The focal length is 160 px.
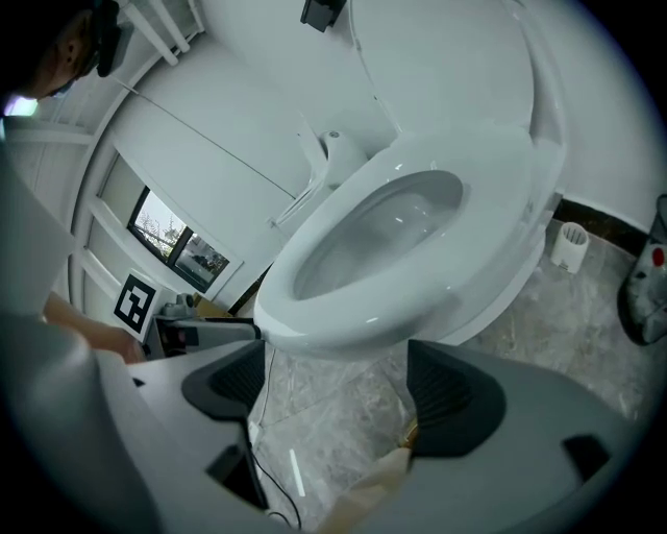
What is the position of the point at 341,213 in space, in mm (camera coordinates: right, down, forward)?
(19, -102, 308)

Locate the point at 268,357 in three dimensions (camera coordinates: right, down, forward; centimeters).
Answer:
(-36.4, 53.8, 79.0)

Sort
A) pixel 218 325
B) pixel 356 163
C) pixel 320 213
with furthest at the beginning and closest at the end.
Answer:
pixel 356 163 → pixel 320 213 → pixel 218 325

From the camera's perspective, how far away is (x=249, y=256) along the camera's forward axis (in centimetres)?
151.1

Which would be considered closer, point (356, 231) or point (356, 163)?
point (356, 231)

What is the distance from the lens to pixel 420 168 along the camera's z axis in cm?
23.0

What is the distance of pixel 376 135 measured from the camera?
0.758 m

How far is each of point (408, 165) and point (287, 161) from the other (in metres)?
1.371

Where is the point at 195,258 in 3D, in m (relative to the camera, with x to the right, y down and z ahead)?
(-1.679, -0.068, 1.578)

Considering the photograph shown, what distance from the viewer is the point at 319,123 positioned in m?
1.065

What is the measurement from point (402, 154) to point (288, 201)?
4.392 feet

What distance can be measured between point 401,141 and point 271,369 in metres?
1.057

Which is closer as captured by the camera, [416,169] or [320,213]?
[416,169]

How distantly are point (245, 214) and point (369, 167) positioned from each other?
1.400 m

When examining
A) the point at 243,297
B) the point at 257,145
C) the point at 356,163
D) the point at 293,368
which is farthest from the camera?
the point at 243,297

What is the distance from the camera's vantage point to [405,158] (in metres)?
0.256

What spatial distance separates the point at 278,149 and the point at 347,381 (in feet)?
5.536

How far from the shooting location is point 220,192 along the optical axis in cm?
119.7

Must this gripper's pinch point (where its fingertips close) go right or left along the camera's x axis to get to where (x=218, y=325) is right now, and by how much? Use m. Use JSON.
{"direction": "left", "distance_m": 0.105}

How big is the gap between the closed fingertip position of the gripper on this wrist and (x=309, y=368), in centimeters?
62.0

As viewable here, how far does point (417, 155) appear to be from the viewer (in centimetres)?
23.8

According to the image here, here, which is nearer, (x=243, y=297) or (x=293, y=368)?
(x=293, y=368)

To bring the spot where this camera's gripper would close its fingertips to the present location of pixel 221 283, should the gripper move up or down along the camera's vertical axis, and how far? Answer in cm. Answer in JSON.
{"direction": "down", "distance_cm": 16.3}

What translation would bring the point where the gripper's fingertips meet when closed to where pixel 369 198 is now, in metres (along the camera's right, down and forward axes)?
(0.083, -0.184, 0.192)

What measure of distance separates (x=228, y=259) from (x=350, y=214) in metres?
1.592

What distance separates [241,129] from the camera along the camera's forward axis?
3.359ft

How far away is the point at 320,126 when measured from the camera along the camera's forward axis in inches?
42.82
